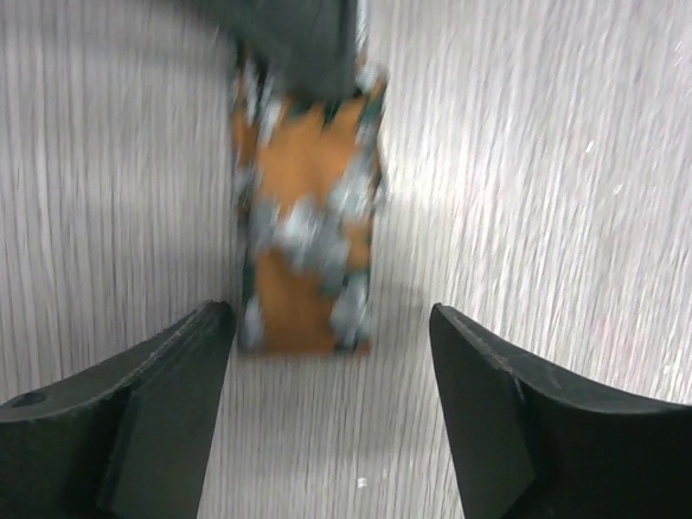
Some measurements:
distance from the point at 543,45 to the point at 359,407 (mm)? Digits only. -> 135
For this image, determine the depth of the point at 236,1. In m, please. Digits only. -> 0.109
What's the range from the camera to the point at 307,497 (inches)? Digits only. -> 6.6
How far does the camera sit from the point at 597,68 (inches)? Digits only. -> 6.0
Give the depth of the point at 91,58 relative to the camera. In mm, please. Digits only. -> 132
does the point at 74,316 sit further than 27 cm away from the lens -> no
